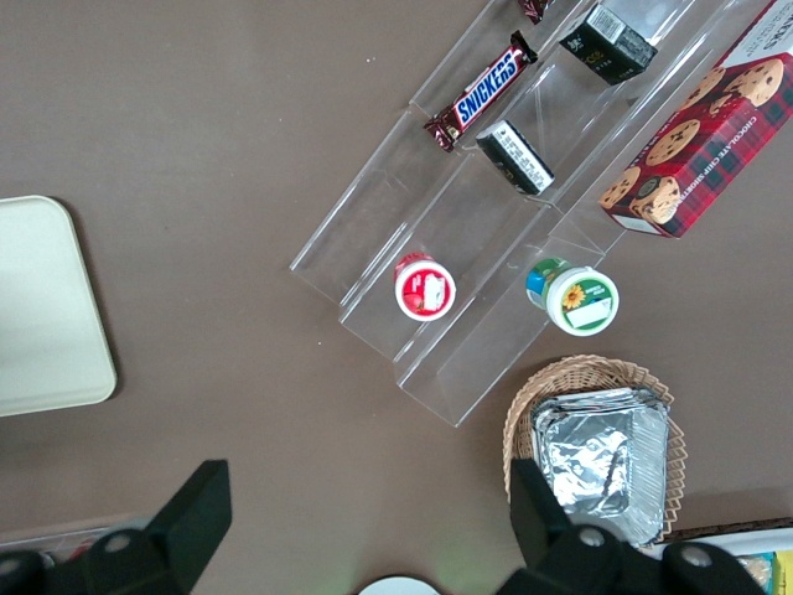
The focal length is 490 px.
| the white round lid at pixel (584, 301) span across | 5.1 cm |
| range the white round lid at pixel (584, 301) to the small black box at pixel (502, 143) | 14.4 cm |
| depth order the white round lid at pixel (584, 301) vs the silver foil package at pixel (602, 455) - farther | the silver foil package |
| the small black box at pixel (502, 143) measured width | 3.3 cm |
